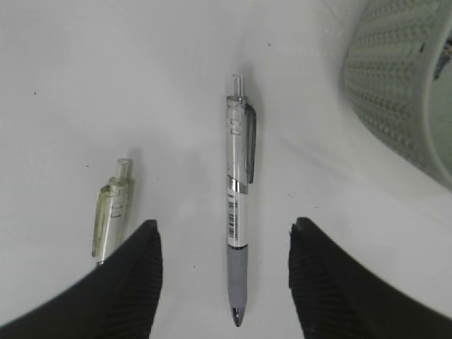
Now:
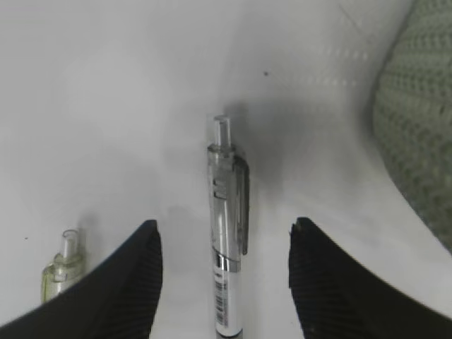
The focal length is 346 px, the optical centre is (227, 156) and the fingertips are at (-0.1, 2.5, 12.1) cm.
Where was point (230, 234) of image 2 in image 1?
[241, 163]
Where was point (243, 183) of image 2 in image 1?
[251, 124]
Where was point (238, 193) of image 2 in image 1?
[248, 132]
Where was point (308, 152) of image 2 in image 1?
[299, 103]
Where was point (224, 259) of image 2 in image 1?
[235, 182]
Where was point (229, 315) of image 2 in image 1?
[238, 229]
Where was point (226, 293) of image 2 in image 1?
[236, 210]
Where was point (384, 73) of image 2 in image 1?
[352, 47]
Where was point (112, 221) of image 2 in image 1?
[153, 154]
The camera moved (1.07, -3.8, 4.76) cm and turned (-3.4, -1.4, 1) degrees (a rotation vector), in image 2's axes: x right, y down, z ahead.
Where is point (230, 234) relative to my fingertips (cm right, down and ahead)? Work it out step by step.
Same point in image 1: (241, 163)
Lens distortion: small
Corrected for the turn = (241, 163) rotated by (3.4, 1.4, -1) degrees = (249, 142)
Parallax in y = 142 − 234 = -92 px
Pixels from centre = 142 − 156 = -14 px
Depth = (focal length × move down − pixels from centre × move ahead) / parallax = (346 × (-3.8) − (-14) × 4.76) / (-92) = (-1314.8 − (-66.64)) / (-92) = -1248.16 / (-92) = 13.6 cm
Right of the camera = (x − centre x) × depth / focal length = (230 − 227) × 13.6 / 346 = 0.1 cm
Down from the camera = (y − centre y) × depth / focal length = (234 − 156) × 13.6 / 346 = 3.1 cm
Offset = (right, down, depth) − fingertips = (0.1, 3.1, 13.6) − (-0.1, 2.5, 12.1) = (0.2, 0.6, 1.5) cm
Between the fingers? maybe
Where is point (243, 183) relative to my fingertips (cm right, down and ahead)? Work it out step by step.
Same point in image 1: (251, 124)
Lens distortion: small
Corrected for the turn = (251, 124) rotated by (3.4, 1.4, -1) degrees = (259, 103)
Parallax in y = 103 − 183 = -80 px
Pixels from centre = 103 − 156 = -53 px
Depth = (focal length × move down − pixels from centre × move ahead) / parallax = (346 × (-3.8) − (-53) × 4.76) / (-80) = (-1314.8 − (-252.28)) / (-80) = -1062.52 / (-80) = 13.3 cm
Right of the camera = (x − centre x) × depth / focal length = (243 − 227) × 13.3 / 346 = 0.6 cm
Down from the camera = (y − centre y) × depth / focal length = (183 − 156) × 13.3 / 346 = 1.0 cm
Offset = (right, down, depth) − fingertips = (0.6, 1.0, 13.3) − (-0.1, 2.5, 12.1) = (0.7, -1.5, 1.2) cm
Between the fingers? no
